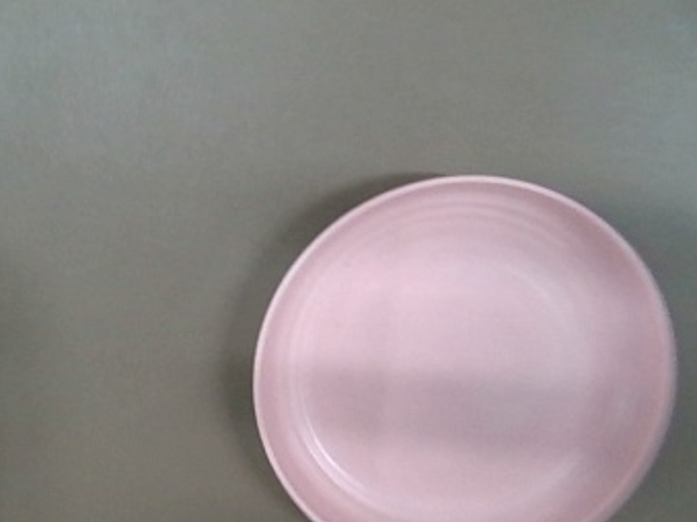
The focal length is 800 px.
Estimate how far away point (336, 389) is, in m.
0.405
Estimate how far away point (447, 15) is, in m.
0.366
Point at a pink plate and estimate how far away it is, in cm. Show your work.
Position in the image: (467, 350)
Edge pixels: (255, 376), (673, 376)
Span in the image = 673 - 255 = 418 px
Actual span ≈ 20.1 cm
Depth = focal length · actual span / span in the image = 800 · 20.1 / 418 = 38.5 cm
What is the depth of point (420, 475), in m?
0.414
